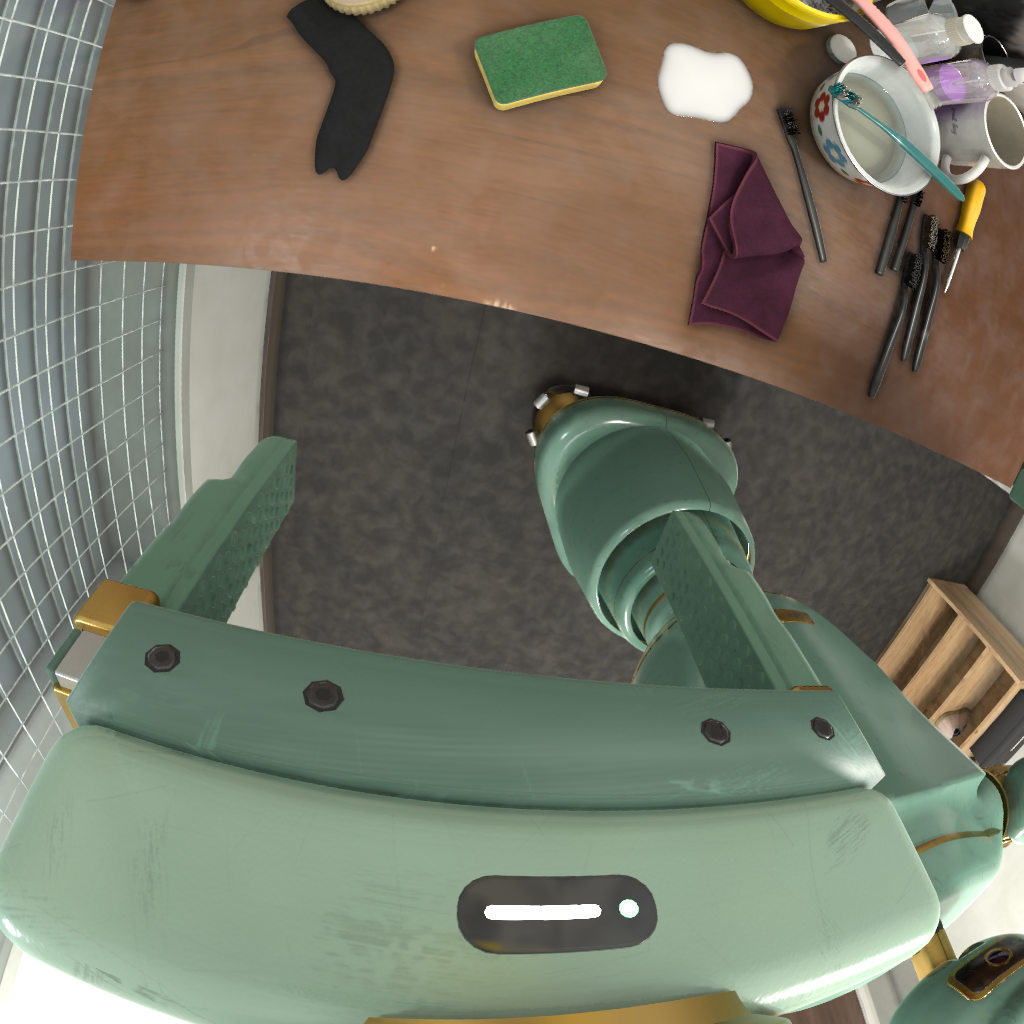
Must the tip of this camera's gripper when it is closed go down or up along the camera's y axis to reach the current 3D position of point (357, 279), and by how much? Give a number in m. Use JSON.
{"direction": "up", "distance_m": 0.205}

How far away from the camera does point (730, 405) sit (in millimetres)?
1299

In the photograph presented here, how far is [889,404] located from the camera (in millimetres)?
512

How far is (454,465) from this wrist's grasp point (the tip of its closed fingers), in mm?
1206

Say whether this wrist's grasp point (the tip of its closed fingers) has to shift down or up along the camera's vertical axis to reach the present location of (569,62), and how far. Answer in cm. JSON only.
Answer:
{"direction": "up", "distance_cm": 35.6}

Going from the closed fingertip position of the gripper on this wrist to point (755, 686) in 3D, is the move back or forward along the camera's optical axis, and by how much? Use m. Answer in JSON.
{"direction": "back", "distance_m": 0.052}

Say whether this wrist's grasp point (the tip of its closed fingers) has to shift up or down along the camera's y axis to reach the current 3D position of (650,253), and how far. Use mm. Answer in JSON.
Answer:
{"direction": "up", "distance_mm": 231}

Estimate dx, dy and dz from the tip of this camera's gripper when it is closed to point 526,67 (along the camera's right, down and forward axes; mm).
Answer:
(19, -350, 165)

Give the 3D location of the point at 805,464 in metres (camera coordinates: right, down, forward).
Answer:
(0.863, -0.140, 1.398)

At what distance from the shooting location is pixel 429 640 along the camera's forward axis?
1.639 meters

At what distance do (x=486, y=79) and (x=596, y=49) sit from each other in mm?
94

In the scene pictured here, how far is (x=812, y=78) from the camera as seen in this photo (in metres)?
0.334

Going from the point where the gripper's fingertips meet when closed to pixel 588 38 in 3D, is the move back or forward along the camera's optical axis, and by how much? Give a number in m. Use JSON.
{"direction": "forward", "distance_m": 0.152}

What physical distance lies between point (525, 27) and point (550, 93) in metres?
0.063

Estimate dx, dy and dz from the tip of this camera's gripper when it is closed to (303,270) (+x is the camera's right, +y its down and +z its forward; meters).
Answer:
(-0.180, -0.215, 0.267)

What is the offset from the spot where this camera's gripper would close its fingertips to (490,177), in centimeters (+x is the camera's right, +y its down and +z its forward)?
(-1.1, -28.3, 23.9)

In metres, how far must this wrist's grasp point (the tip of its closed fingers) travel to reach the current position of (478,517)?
1.275

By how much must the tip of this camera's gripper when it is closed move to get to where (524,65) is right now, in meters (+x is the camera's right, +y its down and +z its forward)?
(0.018, -0.351, 0.164)

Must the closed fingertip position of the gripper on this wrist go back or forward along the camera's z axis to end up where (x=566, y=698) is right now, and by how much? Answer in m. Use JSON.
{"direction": "back", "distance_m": 0.088}

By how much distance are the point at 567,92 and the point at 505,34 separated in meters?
0.074
